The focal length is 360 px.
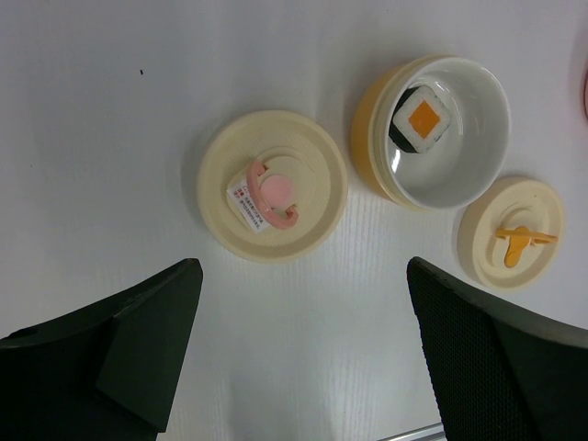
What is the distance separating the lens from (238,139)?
25.2cm

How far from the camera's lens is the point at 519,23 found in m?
0.312

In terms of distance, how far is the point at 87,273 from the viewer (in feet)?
0.838

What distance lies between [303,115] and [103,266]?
0.185 m

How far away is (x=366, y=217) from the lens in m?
0.312

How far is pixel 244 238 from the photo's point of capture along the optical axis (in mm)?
272

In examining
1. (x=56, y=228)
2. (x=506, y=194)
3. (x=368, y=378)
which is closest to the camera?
(x=56, y=228)

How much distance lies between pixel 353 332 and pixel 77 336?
29.4 centimetres

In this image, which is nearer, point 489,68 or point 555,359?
point 555,359

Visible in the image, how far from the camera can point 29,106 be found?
8.75 inches

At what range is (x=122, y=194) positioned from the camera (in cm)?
25.0

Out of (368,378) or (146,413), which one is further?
(368,378)

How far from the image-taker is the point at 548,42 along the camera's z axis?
325 mm

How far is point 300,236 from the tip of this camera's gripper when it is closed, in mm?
136

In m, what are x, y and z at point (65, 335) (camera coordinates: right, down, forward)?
(-0.047, 0.023, 0.071)

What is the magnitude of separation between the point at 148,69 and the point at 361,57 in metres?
0.156

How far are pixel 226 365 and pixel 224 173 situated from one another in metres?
0.166

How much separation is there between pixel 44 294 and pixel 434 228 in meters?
0.321

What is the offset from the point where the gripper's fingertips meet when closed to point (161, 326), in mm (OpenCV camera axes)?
(-43, 13, -40)

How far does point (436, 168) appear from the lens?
307 millimetres

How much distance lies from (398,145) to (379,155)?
50 millimetres

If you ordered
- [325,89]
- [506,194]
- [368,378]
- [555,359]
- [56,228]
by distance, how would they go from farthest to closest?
[368,378] > [506,194] > [325,89] > [56,228] > [555,359]

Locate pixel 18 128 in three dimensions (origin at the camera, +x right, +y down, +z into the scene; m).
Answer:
(-0.176, -0.058, 0.223)

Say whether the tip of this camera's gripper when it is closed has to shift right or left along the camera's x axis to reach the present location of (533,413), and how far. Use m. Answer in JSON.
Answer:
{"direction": "right", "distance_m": 0.044}

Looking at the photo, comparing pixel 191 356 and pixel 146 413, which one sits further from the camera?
pixel 191 356

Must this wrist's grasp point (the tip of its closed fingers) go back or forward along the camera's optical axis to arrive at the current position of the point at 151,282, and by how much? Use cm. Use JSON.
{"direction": "back", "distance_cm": 3.6}

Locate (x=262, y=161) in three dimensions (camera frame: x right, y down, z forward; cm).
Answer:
(-2.7, -4.4, 26.2)
